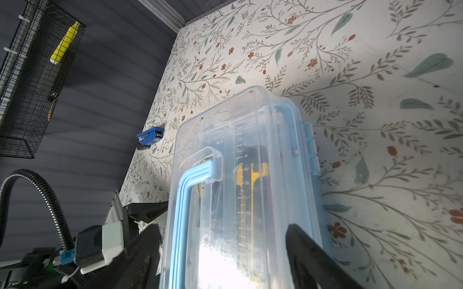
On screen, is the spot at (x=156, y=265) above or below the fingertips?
The spot at (x=156, y=265) appears below the fingertips in the photo.
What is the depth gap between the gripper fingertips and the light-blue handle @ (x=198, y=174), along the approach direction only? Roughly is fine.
The light-blue handle @ (x=198, y=174): 0.08 m.
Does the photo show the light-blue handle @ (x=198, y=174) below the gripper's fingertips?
No.
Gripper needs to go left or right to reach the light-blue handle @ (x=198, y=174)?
I'd say left.
